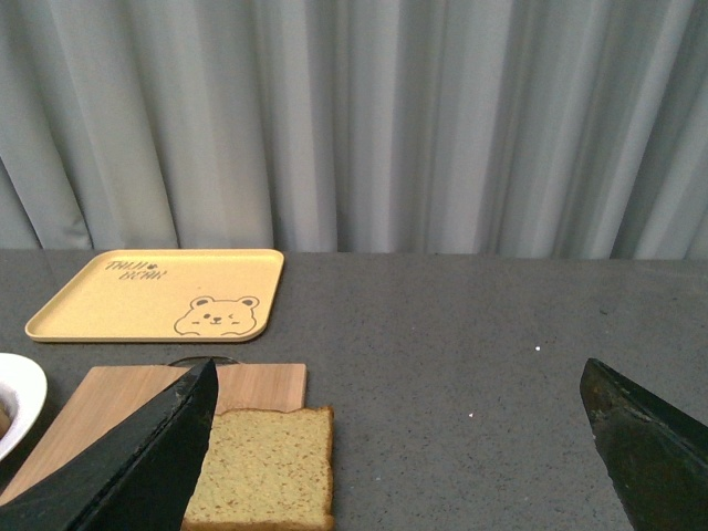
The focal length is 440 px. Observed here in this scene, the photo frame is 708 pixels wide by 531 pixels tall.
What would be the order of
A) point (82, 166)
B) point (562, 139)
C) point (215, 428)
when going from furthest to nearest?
point (82, 166) > point (562, 139) > point (215, 428)

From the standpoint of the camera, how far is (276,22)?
0.589 meters

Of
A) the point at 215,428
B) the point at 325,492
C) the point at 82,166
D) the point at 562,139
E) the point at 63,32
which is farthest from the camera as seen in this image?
the point at 82,166

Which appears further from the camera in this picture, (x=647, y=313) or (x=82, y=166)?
(x=82, y=166)

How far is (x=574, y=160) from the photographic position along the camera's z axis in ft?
2.204

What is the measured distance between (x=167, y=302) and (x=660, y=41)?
753mm

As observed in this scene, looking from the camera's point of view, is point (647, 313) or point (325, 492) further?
point (647, 313)

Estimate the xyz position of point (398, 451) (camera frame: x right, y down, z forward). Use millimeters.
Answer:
(42, 170, 412)

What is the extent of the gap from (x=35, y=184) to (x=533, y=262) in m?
0.809

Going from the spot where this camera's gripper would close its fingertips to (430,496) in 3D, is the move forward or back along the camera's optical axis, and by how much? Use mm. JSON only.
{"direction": "forward", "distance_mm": 273}

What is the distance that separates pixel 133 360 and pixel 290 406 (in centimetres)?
21.8

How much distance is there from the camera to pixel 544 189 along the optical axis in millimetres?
695

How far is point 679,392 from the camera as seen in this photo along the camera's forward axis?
476mm

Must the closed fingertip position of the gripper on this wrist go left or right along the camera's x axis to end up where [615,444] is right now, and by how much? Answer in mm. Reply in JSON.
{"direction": "right", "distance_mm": 45}

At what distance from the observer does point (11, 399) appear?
0.437 metres

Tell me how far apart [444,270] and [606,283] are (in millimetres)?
245

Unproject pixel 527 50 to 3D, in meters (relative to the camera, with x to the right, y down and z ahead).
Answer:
(0.245, -0.313, 0.619)

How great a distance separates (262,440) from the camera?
389 millimetres

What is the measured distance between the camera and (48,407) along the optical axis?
18.06 inches

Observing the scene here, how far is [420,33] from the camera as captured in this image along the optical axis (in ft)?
1.998

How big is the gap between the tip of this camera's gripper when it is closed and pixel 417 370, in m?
0.421

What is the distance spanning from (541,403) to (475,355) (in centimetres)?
9.2

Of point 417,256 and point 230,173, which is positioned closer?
point 230,173

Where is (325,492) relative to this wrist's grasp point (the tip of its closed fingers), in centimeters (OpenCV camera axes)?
(-3.1, 15.4, 24.7)

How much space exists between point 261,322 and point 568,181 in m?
0.514

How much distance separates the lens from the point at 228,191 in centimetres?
69.4

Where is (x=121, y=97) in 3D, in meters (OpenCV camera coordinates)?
(-0.329, -0.244, 0.616)
